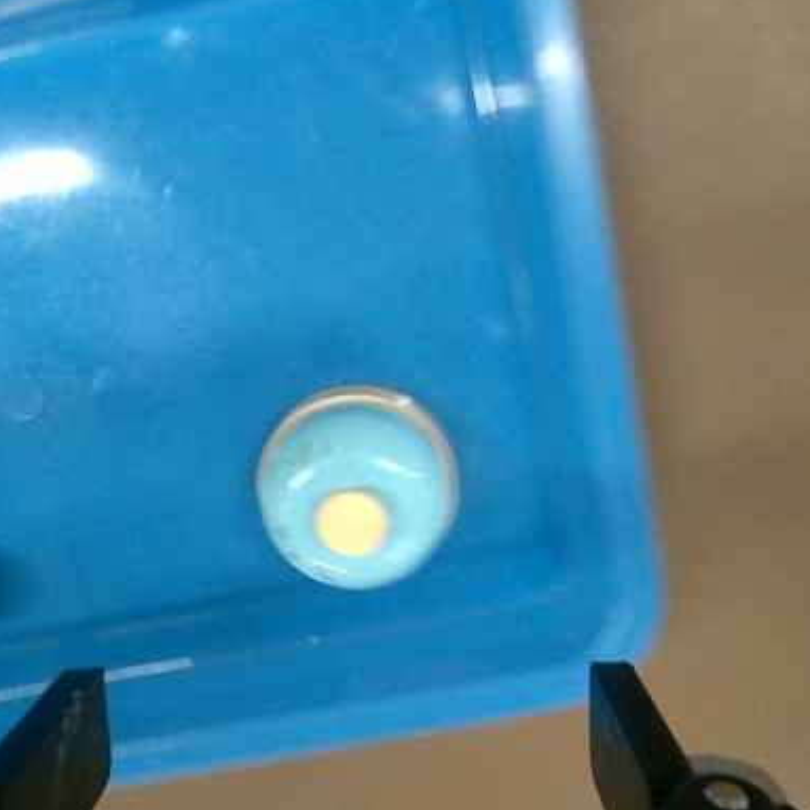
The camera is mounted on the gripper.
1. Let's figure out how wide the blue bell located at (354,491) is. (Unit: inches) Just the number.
2.5
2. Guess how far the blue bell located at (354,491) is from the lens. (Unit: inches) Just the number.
9.5
